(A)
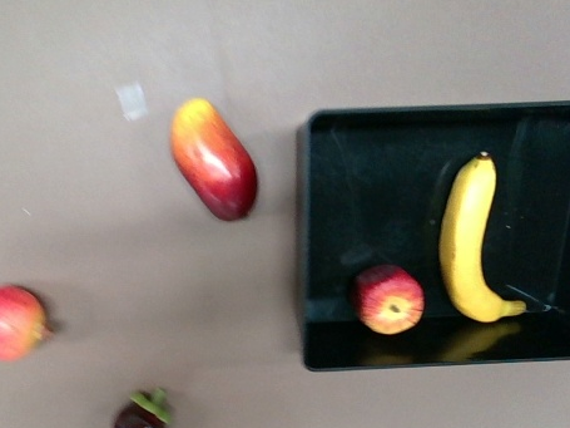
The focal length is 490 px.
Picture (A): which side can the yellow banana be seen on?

Right.

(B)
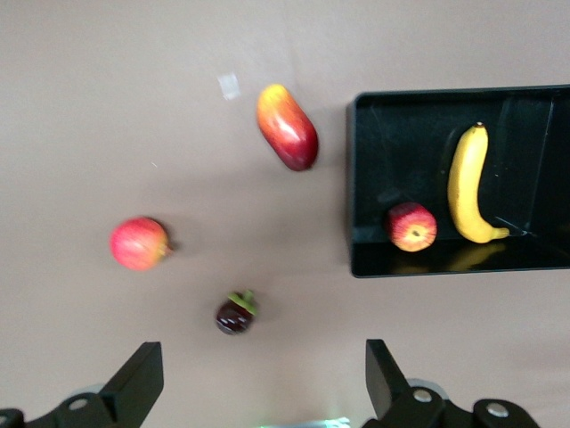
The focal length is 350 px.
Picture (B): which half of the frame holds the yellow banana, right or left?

Right.

